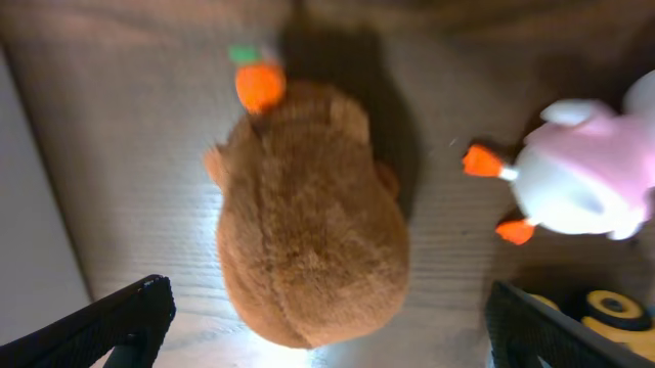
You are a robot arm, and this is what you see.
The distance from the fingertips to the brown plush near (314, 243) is 2.5 cm.
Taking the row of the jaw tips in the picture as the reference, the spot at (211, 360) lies below it.
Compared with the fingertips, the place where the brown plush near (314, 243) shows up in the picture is higher.
